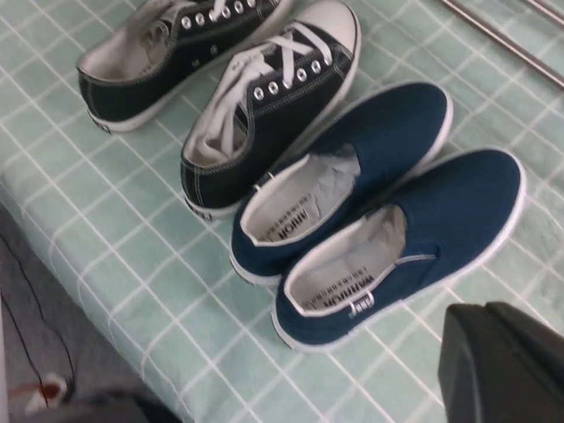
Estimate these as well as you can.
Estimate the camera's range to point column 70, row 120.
roughly 552 mm
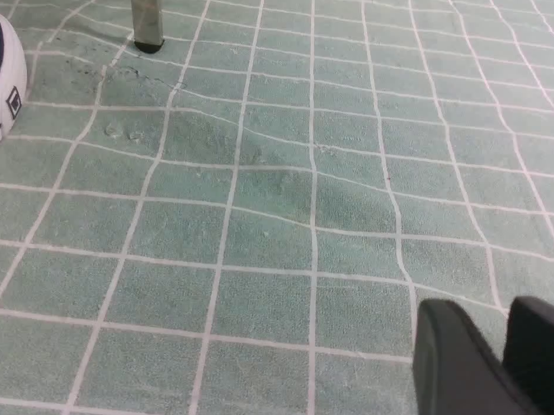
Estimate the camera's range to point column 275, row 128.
roughly 350 mm
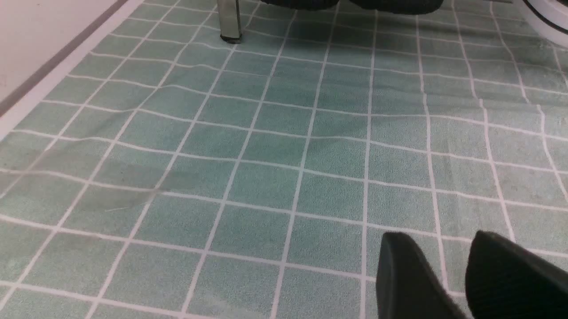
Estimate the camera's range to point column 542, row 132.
roughly 347 mm
